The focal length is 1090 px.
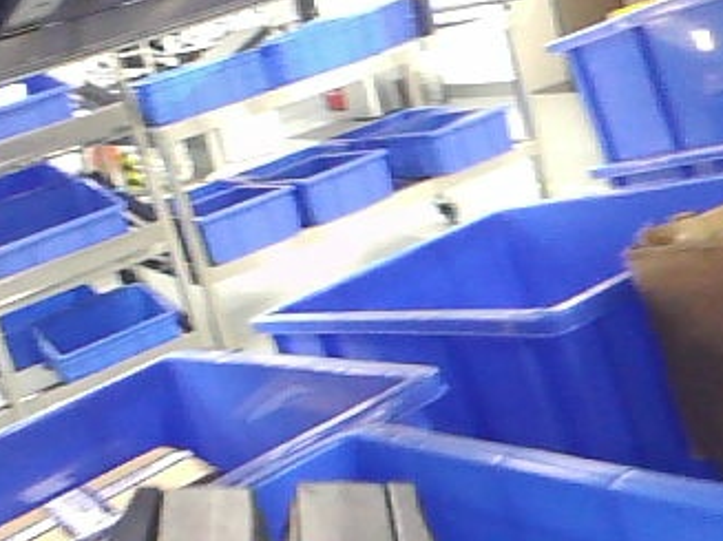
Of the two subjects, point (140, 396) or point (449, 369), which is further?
point (140, 396)

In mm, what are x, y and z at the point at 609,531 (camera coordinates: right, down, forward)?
(92, 98, 426)

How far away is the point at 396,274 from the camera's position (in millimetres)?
1133

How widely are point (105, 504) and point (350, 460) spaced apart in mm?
385

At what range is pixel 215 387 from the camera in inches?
36.70

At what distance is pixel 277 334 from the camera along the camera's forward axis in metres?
1.036

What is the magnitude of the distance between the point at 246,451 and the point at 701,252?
41.8cm

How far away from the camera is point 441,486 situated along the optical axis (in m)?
0.519

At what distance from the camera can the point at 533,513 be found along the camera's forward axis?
18.26 inches

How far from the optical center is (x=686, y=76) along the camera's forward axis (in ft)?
3.811

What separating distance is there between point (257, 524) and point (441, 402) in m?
0.737

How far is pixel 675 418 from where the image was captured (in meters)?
0.743

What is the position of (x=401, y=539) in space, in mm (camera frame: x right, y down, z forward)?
(3, 24, 99)

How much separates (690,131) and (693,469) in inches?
20.79

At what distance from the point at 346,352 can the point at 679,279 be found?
13.70 inches

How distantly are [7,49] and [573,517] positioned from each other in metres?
0.633

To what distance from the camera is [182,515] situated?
4.04 inches

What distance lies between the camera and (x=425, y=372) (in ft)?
2.160

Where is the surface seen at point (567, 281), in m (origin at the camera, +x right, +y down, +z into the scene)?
(0.213, 0.011, 1.169)
